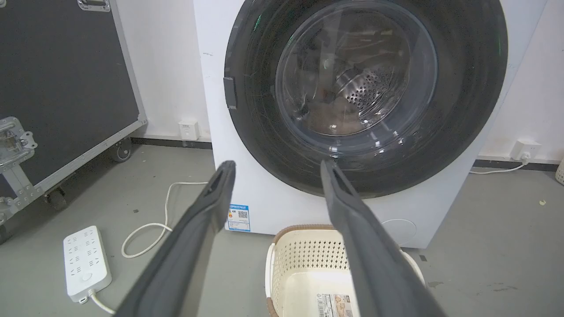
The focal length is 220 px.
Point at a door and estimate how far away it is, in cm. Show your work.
Location: (467, 101)
Edges: (226, 98), (497, 98)
Apparent span = 497 - 226 = 271 px
Real span ≈ 48.8 cm
Depth = focal length · real span / apparent span = 220 · 48.8 / 271 = 39.6 cm
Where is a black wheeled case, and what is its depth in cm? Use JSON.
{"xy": [66, 79], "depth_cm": 71.0}
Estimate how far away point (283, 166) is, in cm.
49.6
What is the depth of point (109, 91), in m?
0.902
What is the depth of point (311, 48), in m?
0.427
